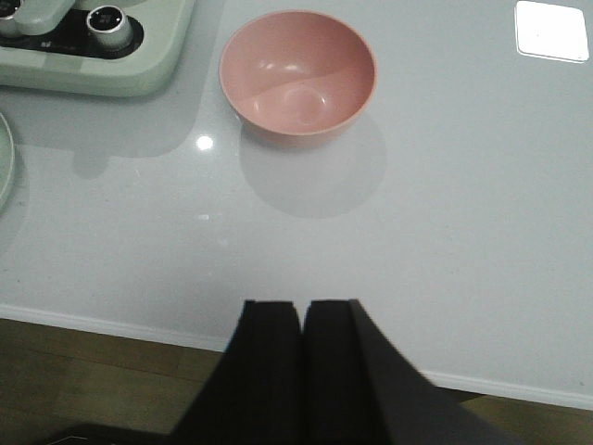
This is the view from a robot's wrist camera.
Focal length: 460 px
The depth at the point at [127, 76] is 37.9 cm.
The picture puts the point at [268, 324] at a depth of 9.8 cm.
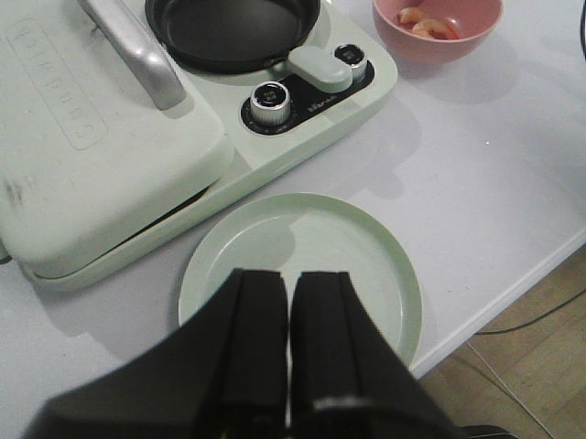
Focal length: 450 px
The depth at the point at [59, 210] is 29.3 cm.
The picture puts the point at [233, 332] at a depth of 8.8 cm.
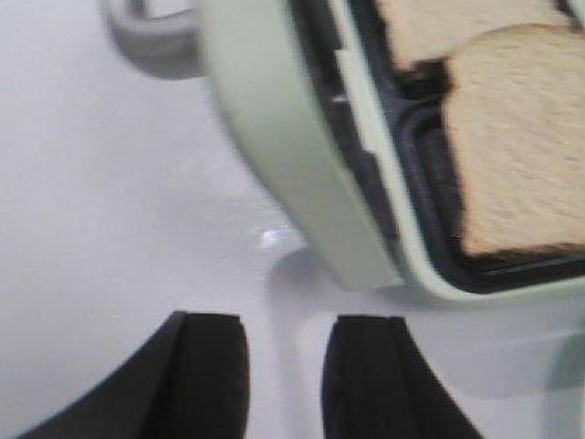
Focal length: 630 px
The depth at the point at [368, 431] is 8.1 cm.
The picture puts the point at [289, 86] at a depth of 18.2 cm.
